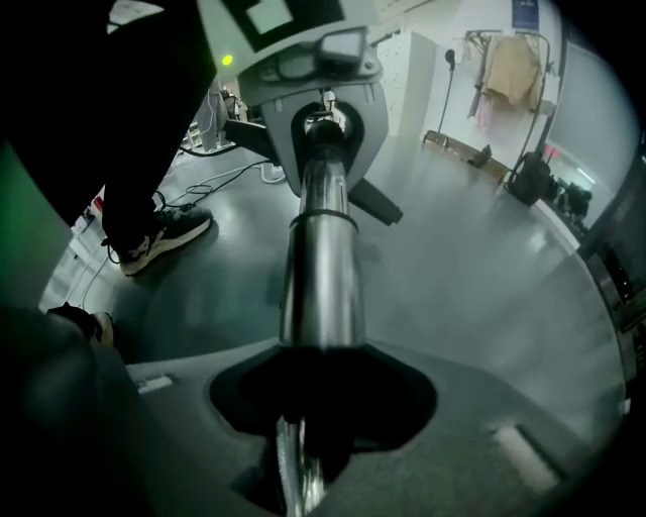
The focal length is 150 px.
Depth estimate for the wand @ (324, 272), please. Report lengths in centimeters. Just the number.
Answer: 8.0
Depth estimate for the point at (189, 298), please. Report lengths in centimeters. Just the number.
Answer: 21.8
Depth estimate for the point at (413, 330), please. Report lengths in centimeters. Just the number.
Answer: 19.0
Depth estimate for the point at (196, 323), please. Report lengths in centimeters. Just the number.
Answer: 19.3
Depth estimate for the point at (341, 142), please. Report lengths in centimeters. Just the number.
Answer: 11.2
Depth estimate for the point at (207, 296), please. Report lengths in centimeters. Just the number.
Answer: 22.3
